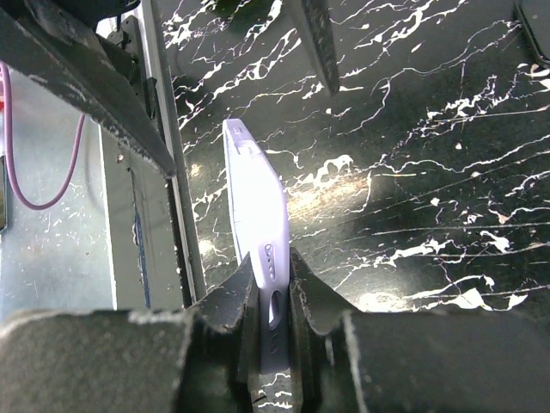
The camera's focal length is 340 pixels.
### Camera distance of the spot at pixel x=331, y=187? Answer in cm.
32.5 centimetres

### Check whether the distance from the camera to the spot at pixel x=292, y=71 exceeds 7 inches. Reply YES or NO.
YES

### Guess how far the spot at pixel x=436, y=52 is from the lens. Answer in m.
0.293 metres

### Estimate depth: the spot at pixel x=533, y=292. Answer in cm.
23.6 centimetres

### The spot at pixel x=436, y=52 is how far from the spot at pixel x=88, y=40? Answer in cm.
27.6 centimetres

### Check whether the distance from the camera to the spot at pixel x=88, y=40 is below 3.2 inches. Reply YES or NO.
NO

